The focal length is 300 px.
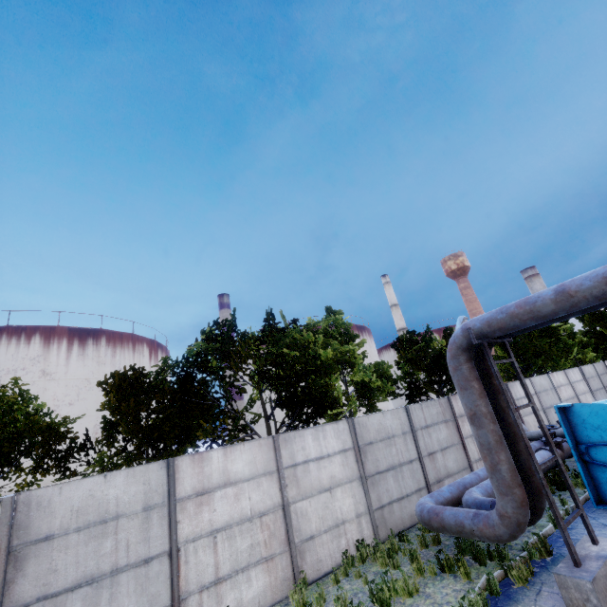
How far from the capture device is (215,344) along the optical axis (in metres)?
13.4

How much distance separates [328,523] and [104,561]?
5.58 m

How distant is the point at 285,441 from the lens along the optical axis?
9188 mm

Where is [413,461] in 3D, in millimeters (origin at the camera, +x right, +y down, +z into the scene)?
(4066, 5862, 11266)

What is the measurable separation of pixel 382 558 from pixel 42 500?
26.7 feet

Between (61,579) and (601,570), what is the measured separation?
9.86m

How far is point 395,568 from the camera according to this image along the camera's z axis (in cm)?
778

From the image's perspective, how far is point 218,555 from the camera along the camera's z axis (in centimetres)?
721

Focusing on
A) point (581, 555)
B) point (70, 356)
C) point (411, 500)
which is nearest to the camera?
point (581, 555)

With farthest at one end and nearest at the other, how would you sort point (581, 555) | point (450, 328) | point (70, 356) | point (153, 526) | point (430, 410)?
point (70, 356)
point (450, 328)
point (430, 410)
point (153, 526)
point (581, 555)

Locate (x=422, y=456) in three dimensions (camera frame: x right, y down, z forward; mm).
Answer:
(4544, 5847, 11586)

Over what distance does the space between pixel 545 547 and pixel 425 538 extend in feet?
9.35

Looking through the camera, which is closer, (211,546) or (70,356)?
(211,546)

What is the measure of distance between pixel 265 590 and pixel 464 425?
34.2 ft

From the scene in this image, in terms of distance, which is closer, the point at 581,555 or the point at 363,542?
the point at 581,555

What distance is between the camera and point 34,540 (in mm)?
5855

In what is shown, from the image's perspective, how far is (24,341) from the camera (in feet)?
183

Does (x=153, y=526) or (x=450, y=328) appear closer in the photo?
(x=153, y=526)

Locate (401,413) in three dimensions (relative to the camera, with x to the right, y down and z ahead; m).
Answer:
(3.84, 4.28, 11.86)

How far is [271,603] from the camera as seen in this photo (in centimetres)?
736

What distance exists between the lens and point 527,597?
585 centimetres

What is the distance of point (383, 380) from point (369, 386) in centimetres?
92

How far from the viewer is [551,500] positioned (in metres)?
5.77
